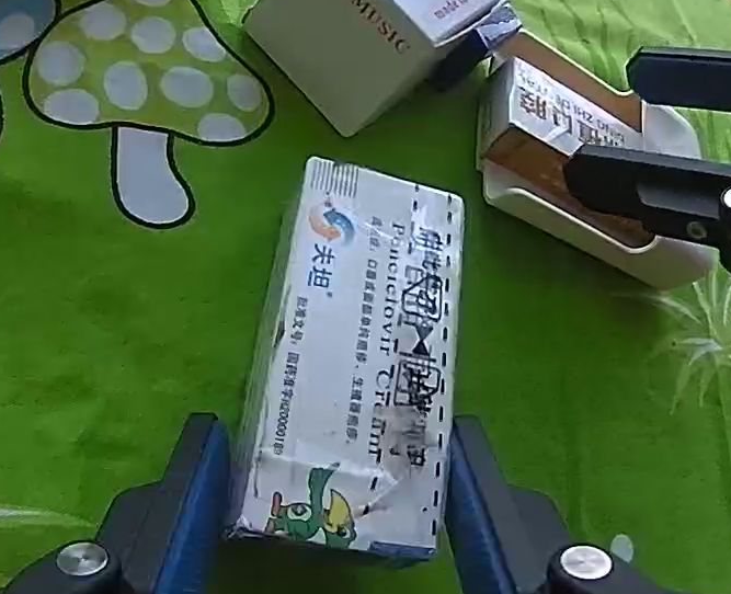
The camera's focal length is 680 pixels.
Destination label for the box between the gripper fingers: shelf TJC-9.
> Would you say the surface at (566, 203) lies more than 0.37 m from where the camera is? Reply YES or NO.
NO
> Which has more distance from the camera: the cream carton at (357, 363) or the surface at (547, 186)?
surface at (547, 186)
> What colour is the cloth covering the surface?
The cloth is mainly green.
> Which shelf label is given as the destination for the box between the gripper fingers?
The destination shelf label is TJC-9.
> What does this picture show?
A robot gripper is positioned around a white medicine box on a green patterned cloth, with other boxes and a second gripper nearby.
